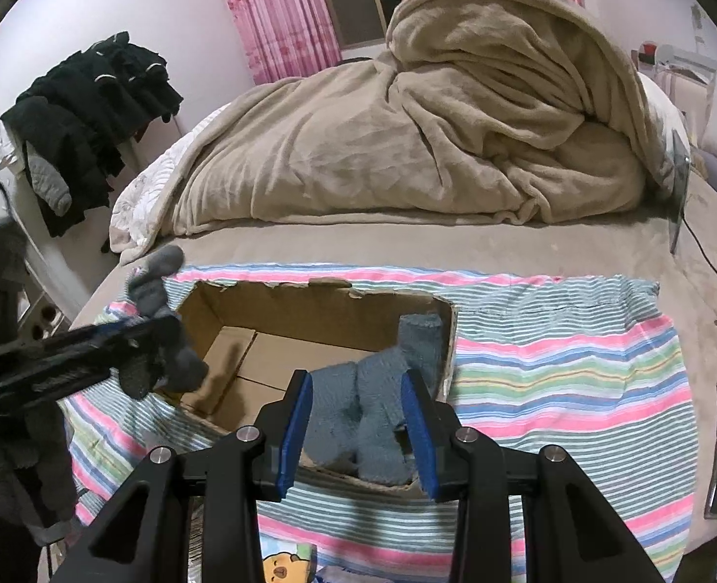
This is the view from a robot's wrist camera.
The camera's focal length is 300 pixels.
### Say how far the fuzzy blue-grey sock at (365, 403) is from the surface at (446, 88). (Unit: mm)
approx. 407 mm

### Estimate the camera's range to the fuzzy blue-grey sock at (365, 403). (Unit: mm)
approx. 181 mm

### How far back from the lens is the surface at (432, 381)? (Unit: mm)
approx. 181 mm

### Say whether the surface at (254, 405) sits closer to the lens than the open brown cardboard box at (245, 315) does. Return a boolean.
true

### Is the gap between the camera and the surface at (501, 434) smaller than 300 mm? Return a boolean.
true

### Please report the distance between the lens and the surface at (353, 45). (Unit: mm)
approx. 2023 mm

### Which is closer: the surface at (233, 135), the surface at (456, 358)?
the surface at (456, 358)

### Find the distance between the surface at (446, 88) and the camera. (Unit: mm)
approx. 339 mm

